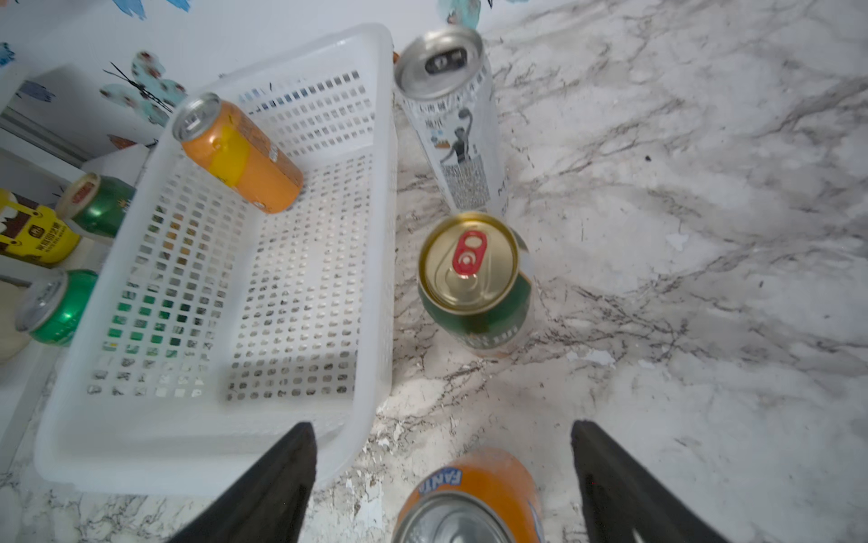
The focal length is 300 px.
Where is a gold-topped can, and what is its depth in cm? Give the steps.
Position in the image: (474, 257)
Endpoints: (418, 284), (533, 284)
Apparent span = 533 - 418 = 115 px
Actual span ~ 5.9 cm
Depth = focal length * actual span / apparent span = 300 * 5.9 / 115 = 15.4 cm
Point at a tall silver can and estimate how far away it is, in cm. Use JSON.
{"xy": [444, 83], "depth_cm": 16.8}
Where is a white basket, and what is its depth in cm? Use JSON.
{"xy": [233, 338], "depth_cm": 32.2}
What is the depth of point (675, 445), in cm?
19.5
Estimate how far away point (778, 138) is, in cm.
24.5
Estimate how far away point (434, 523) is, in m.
0.123
